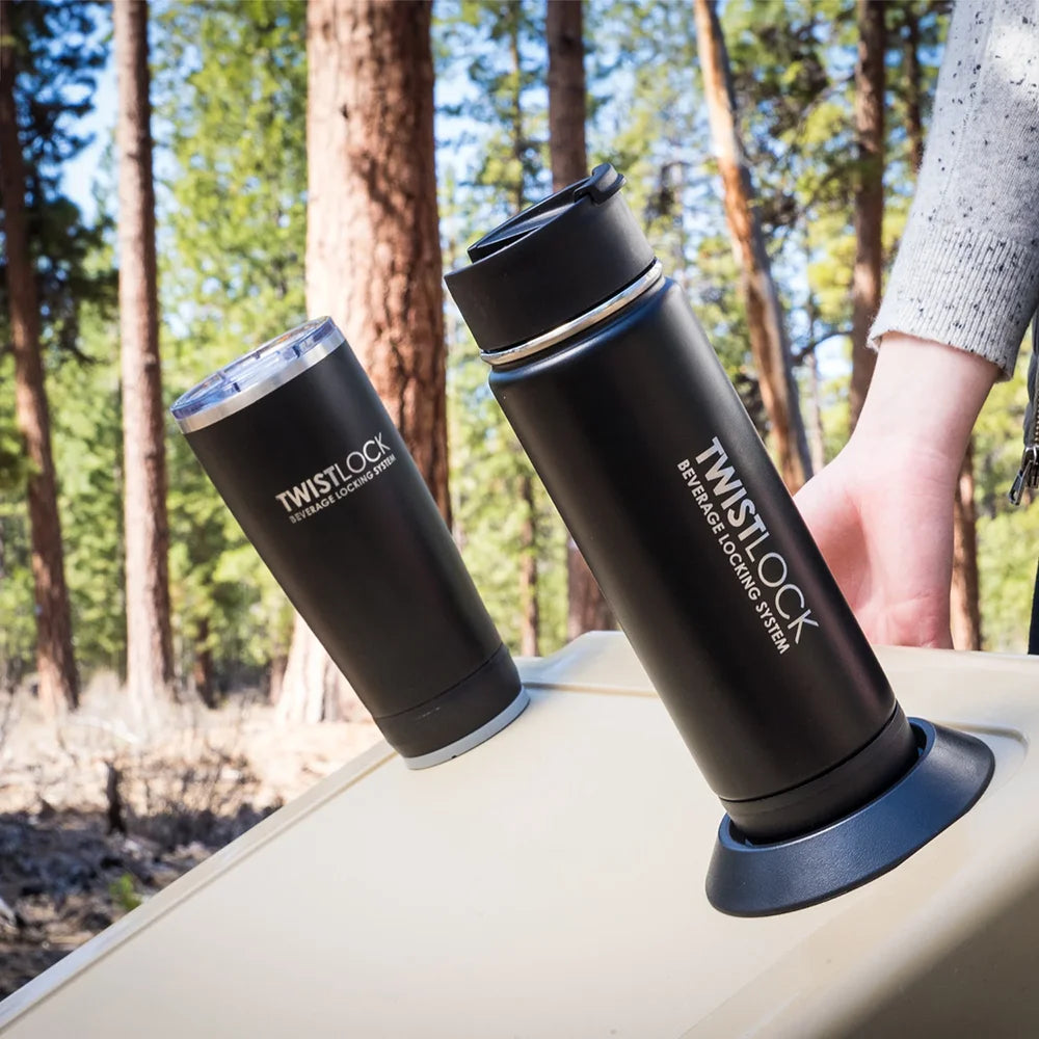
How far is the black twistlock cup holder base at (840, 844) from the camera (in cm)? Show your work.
Edges: (708, 899), (989, 746)
Physical size ~ 17.1 cm
Size in the image = sqrt((989 - 708)**2 + (899 - 746)**2) = 320 px
Focal length ~ 1210 px
Depth = focal length * physical size / size in the image = 1210 * 17.1 / 320 = 64.7 cm
